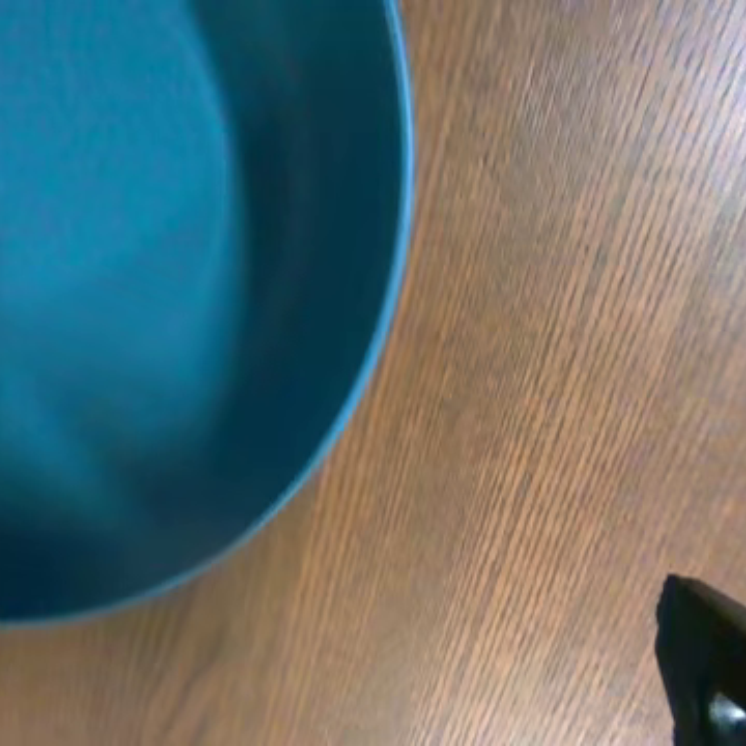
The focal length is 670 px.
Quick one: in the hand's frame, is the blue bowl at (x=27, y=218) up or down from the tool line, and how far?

3.5 cm up

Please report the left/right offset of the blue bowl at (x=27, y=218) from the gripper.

7.3 cm left

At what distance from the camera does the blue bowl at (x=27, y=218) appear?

17.4 cm

